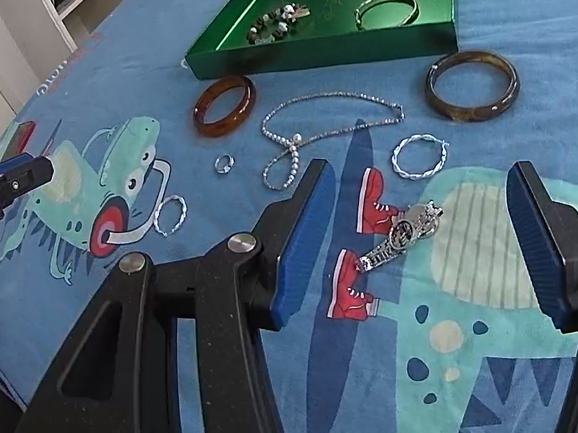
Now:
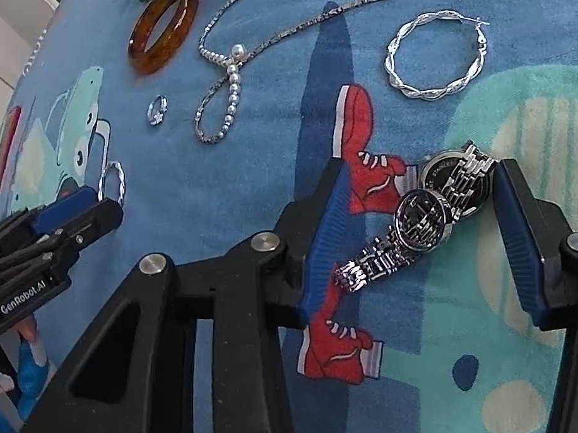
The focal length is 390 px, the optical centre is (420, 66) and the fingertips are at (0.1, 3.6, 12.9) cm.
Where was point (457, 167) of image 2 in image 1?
[423, 211]
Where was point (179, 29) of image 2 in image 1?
[243, 112]
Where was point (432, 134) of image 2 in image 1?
[413, 196]
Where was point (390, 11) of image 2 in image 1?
[396, 131]
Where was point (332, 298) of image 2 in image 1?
[352, 275]
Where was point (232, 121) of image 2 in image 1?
[294, 179]
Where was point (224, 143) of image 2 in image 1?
[287, 191]
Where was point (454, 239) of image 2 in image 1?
[417, 245]
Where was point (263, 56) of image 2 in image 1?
[314, 144]
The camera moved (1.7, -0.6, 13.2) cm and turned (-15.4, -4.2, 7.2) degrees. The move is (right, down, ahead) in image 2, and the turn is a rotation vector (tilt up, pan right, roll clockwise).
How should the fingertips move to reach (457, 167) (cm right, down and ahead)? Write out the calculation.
Match in image 1: (423, 211)
Lens distortion: too large to triangulate
Depth ≈ 11.8 cm
Right of the camera = (x − centre x) × depth ÷ focal length = (457 − 420) × 11.8 ÷ 390 = 1.1 cm
Down from the camera = (y − centre y) × depth ÷ focal length = (167 − 66) × 11.8 ÷ 390 = 3.1 cm
Offset = (right, down, depth) − fingertips = (1.1, 3.1, 11.8) − (0.1, 3.6, 12.9) = (1.0, -0.5, -1.1) cm
Would closing now pinch that exact spot? yes
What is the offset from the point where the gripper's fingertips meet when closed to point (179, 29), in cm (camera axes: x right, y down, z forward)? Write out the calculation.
Match in image 1: (243, 112)
Lens distortion: too large to triangulate
Depth ≈ 21.6 cm
Right of the camera ≈ -15.6 cm
Down from the camera ≈ -2.4 cm
Offset = (right, down, depth) − fingertips = (-15.6, -2.4, 21.6) − (0.1, 3.6, 12.9) = (-15.7, -6.0, 8.7) cm
Would closing now pinch that exact spot? no
